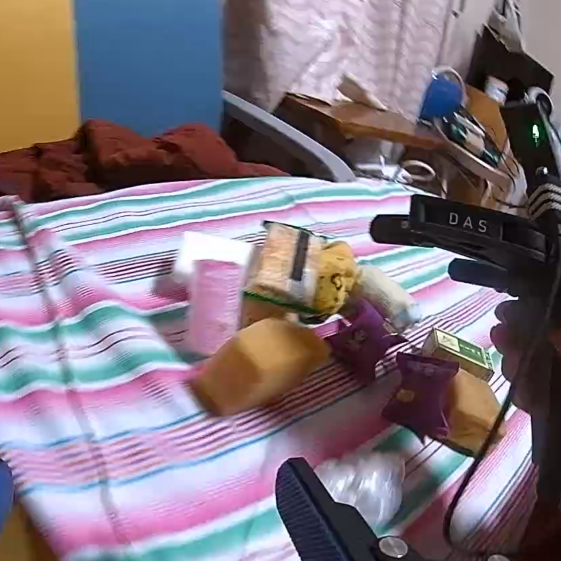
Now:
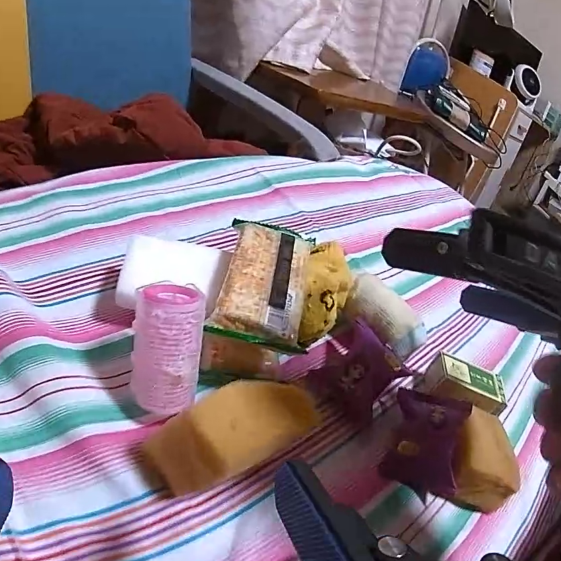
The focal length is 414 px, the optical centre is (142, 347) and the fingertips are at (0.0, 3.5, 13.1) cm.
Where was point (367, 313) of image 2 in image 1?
[370, 295]
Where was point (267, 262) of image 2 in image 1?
[289, 250]
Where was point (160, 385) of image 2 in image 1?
[210, 330]
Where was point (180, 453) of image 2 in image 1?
[228, 372]
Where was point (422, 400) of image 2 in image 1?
[416, 360]
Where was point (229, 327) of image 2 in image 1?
[261, 293]
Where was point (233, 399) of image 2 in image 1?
[265, 331]
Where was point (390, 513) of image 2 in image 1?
[392, 448]
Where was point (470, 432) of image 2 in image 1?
[457, 384]
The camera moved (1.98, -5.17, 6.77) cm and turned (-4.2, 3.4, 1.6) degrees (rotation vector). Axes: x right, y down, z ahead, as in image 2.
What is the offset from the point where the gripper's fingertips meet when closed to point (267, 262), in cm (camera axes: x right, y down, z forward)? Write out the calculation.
Same point in image 1: (289, 250)
Lens distortion: too large to triangulate
Depth by eye ≈ 24.3 cm
Right of the camera ≈ 7.7 cm
Down from the camera ≈ -5.2 cm
Offset = (right, down, depth) − fingertips = (7.7, -5.2, 24.3) − (0.0, 3.5, 13.1) = (7.7, -8.7, 11.2) cm
Between the fingers? no
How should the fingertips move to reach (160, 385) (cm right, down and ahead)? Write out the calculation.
Same point in image 1: (210, 330)
Lens distortion: small
Corrected for the turn = (210, 330) rotated by (4.2, -3.4, -1.6) degrees = (184, 298)
Disparity in y = 298 − 385 = -87 px
Pixels from centre = 298 − 347 = -49 px
Depth = (focal length × move down − pixels from centre × move ahead) / disparity = (414 × (-5.17) − (-49) × 6.77) / (-87) = (-2140.38 − (-331.73)) / (-87) = -1808.65 / (-87) = 20.8 cm
Right of the camera = (x − centre x) × depth / focal length = (160 − 142) × 20.8 / 414 = 0.9 cm
Down from the camera = (y − centre y) × depth / focal length = (385 − 347) × 20.8 / 414 = 1.9 cm
Offset = (right, down, depth) − fingertips = (0.9, 1.9, 20.8) − (0.0, 3.5, 13.1) = (0.9, -1.6, 7.7) cm
Between the fingers? no
